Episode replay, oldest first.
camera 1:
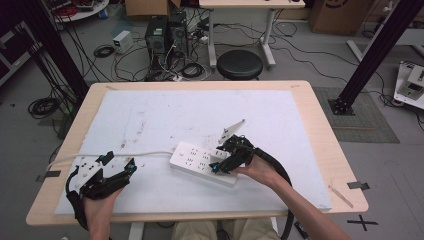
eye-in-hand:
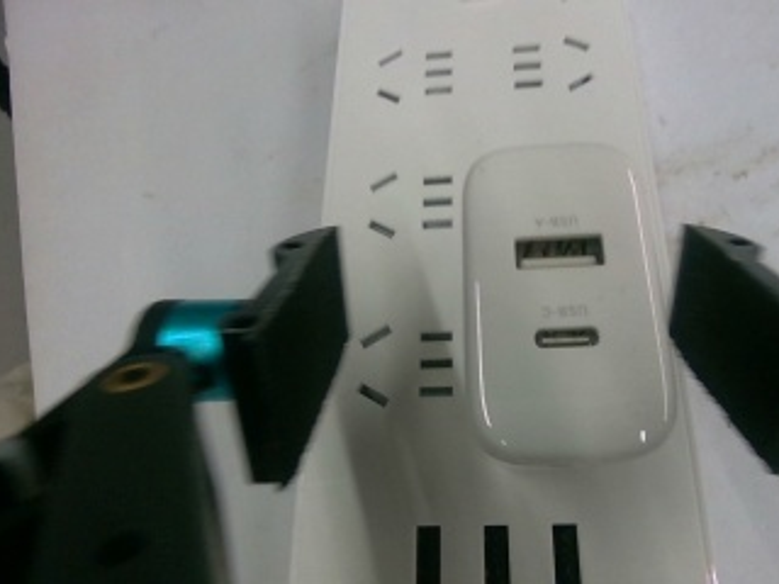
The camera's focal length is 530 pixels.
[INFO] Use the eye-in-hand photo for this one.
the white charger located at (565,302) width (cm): 4.3
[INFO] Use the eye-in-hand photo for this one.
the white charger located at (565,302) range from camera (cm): 12.3
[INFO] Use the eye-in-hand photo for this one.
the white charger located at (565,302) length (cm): 7.8
